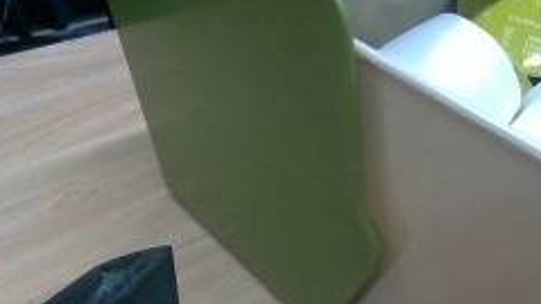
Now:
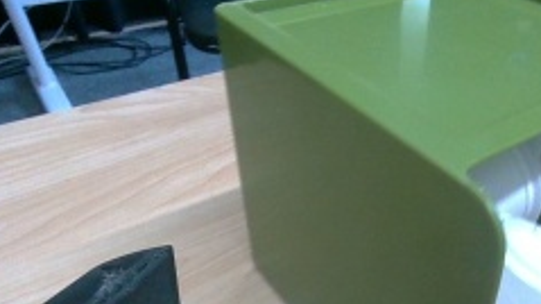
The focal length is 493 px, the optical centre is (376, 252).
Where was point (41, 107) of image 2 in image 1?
out of view
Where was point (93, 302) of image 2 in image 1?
on the gripper
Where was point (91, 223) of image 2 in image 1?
out of view
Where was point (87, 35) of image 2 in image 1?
[30, 34]
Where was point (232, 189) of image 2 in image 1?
[147, 125]
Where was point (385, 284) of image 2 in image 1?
[262, 143]
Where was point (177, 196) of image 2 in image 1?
[89, 134]
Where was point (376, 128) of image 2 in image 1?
out of view
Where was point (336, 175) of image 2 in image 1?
[198, 29]
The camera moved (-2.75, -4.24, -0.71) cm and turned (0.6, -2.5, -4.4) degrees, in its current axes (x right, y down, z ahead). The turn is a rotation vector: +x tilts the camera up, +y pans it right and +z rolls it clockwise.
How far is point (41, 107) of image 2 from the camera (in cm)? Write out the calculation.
In image 1: out of view, so can't triangulate
Depth by eye ≈ 144.9 cm
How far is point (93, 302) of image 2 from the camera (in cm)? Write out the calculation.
In image 1: it moves with the camera, so can't triangulate
Depth by eye ≈ 6.8 cm
